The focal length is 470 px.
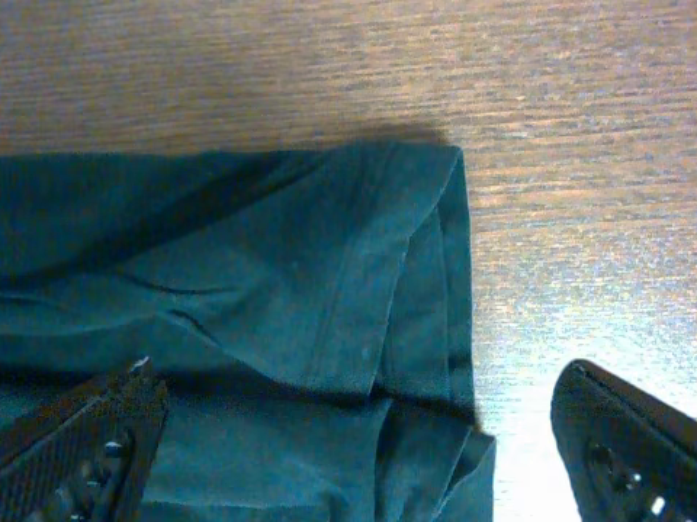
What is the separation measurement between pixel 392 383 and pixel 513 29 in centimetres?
14.0

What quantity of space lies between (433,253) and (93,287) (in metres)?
0.129

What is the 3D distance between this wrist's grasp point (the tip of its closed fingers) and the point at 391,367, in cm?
8.8

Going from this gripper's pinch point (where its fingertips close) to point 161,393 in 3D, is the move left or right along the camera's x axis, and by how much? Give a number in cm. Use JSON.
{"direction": "left", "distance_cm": 4.1}

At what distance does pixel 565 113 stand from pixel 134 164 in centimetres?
16.4

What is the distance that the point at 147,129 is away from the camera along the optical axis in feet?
0.615

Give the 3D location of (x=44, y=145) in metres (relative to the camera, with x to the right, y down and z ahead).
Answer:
(-0.124, -0.047, 0.192)

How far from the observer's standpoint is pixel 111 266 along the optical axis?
0.181m

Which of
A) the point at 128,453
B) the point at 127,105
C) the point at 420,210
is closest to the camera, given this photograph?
the point at 128,453

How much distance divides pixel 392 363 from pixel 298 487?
0.060 metres

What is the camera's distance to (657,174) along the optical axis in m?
0.169

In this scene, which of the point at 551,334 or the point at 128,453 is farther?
the point at 551,334

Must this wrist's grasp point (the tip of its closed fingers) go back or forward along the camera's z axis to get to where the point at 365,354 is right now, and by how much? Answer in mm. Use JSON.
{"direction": "forward", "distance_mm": 83}

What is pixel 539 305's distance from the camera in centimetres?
17.5

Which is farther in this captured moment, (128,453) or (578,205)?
(578,205)

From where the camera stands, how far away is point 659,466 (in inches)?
2.55

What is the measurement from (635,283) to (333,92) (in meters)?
0.134

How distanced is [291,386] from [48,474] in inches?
4.77

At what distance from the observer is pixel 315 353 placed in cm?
17.9

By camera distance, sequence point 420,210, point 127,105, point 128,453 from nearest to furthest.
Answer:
point 128,453, point 420,210, point 127,105

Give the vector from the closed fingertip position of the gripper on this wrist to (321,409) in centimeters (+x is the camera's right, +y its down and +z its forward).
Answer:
(-1.2, 2.2, 8.6)

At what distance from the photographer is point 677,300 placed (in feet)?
0.559

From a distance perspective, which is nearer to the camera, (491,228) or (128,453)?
(128,453)

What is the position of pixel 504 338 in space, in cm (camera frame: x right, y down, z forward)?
(5.9, 2.9, 17.7)

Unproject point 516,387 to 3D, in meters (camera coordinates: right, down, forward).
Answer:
(0.064, 0.048, 0.178)

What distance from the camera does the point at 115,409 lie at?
0.080 meters

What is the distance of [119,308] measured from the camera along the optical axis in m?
0.181
